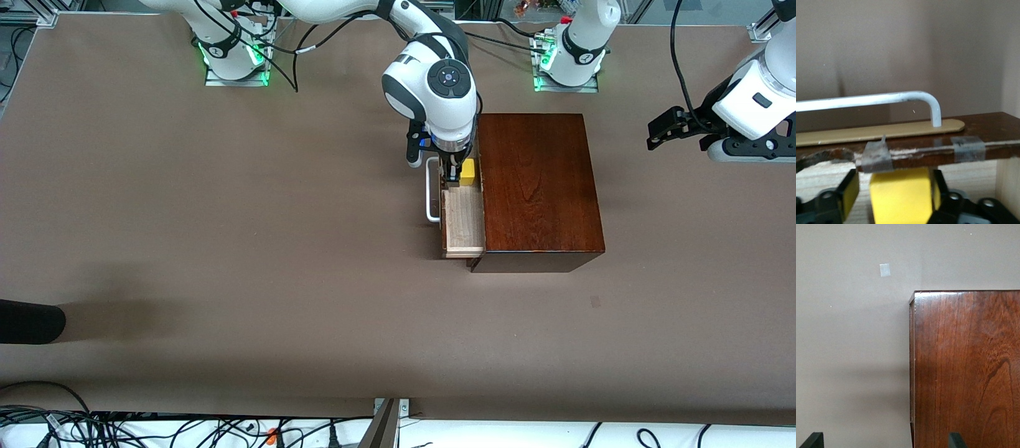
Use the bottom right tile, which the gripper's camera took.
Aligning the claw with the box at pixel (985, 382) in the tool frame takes 16.0 cm right and 0.0 cm up.
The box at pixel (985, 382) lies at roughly 36.8 cm from the camera.
